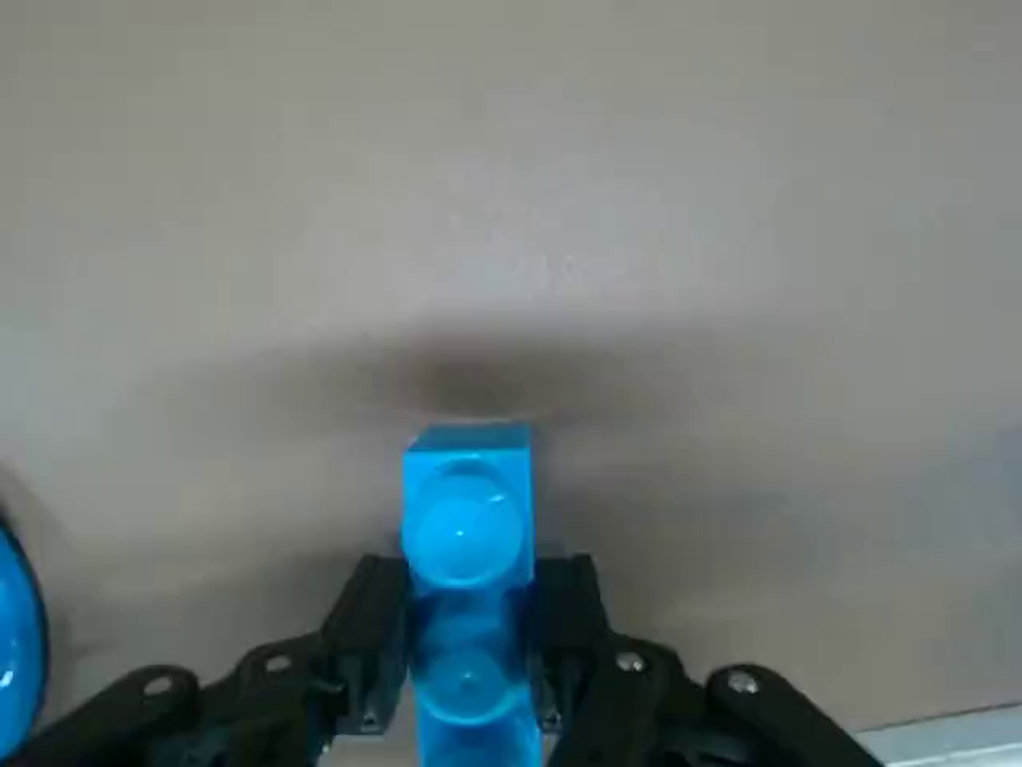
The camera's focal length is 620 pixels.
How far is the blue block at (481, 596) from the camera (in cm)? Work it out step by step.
Physical span ≈ 2.3 cm
Endpoints: (416, 598), (521, 595)
Span in the image = √((521 - 416)² + (598 - 595)²) = 105 px
Depth = focal length · physical span / span in the image = 620 · 2.3 / 105 = 13.6 cm
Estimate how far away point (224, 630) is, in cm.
19.3
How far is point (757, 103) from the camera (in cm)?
18.0
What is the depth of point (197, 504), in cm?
19.0
